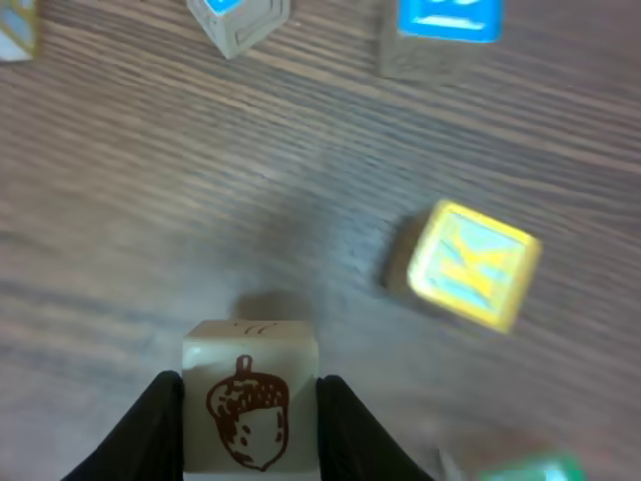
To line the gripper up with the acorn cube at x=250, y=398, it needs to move 0.1 inches left.
